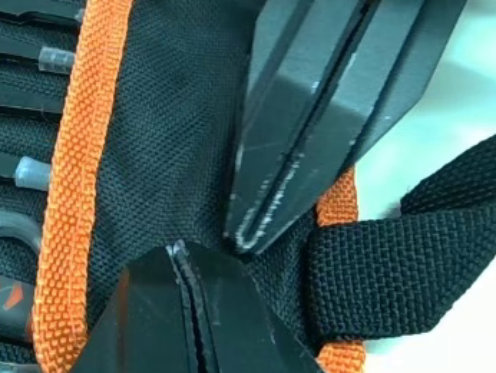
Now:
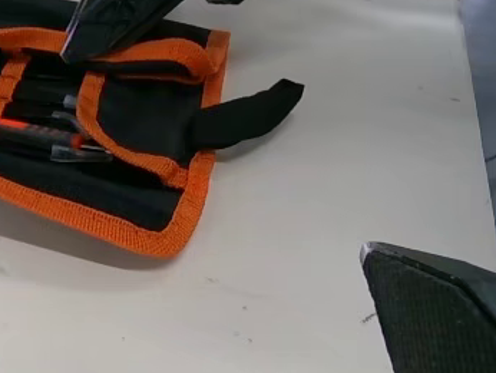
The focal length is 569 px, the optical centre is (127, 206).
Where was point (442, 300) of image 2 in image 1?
on the gripper
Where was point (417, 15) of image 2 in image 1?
out of view
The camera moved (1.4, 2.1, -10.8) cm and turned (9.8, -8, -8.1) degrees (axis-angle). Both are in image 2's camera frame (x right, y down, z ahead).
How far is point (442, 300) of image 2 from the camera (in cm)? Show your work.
Match in image 1: it moves with the camera, so can't triangulate
Depth by eye ≈ 7.7 cm
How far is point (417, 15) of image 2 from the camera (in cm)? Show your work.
Match in image 1: out of view, so can't triangulate
Depth by eye ≈ 29.9 cm
